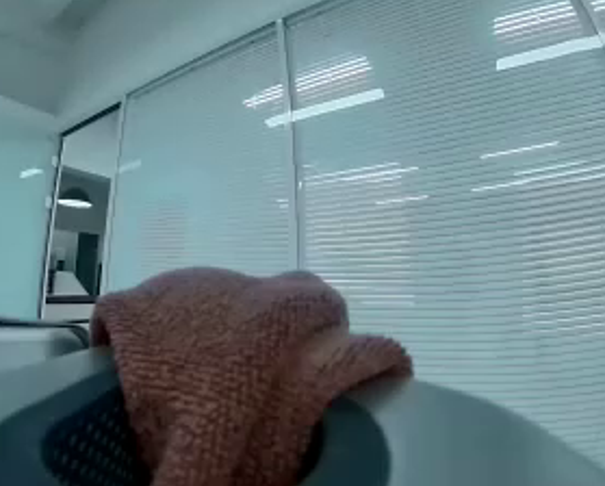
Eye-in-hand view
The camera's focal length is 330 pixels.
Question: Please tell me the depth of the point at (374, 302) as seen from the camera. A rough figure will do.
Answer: About 94 centimetres

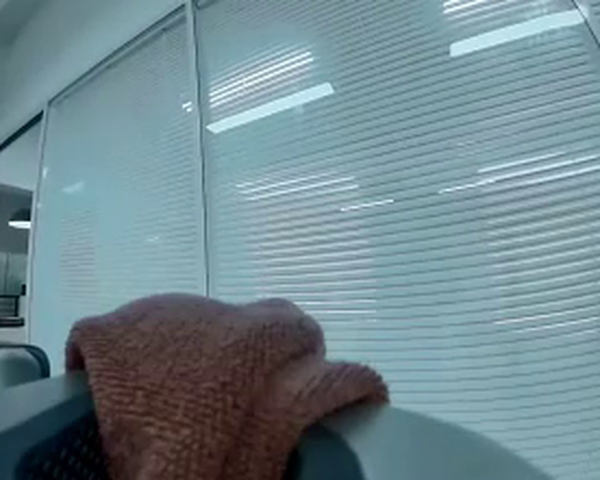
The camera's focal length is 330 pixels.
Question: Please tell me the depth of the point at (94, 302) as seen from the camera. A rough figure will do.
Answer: About 95 centimetres

